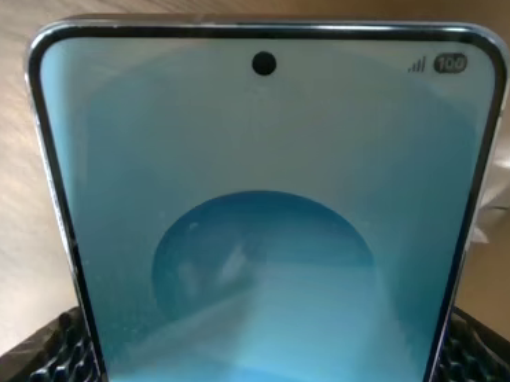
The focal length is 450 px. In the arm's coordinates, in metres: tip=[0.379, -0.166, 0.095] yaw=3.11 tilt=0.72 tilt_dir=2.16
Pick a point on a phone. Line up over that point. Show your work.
Phone: pixel (268, 146)
Spot straight below the gripper: (263, 330)
Offset right in the image ≈ 0.009 m
Offset up in the image ≈ 0.043 m
Image right, in the arm's axes = (cos(yaw), sin(yaw)) = (cos(3.11), sin(3.11)) = (-1.000, 0.032)
Image up, in the arm's axes = (-sin(yaw), cos(yaw)) = (-0.032, -1.000)
Move = offset right × image right + offset up × image up = 0.009 × (-1.000, 0.032) + 0.043 × (-0.032, -1.000) = (-0.010, -0.043) m
Goal = tip + move = (0.379, -0.166) + (-0.010, -0.043) = (0.369, -0.209) m
Length of the move = √((-0.010)² + (-0.043)²) = 0.044 m
Lined up before moving (within 0.02 m)? 0.044 ≥ 0.02, so no
